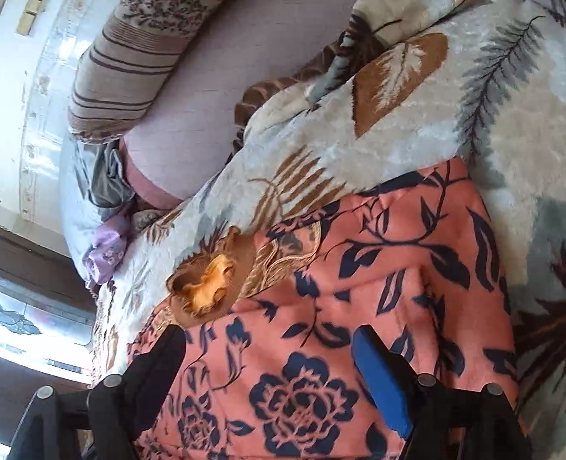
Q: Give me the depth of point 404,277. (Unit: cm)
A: ~12.7 cm.
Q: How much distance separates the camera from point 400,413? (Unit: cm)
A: ~6.0 cm.
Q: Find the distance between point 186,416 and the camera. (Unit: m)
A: ~0.196 m.
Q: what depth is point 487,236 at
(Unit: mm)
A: ~105 mm.
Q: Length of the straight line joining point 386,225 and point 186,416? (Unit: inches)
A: ~9.7 in.
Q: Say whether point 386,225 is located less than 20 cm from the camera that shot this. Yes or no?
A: Yes.
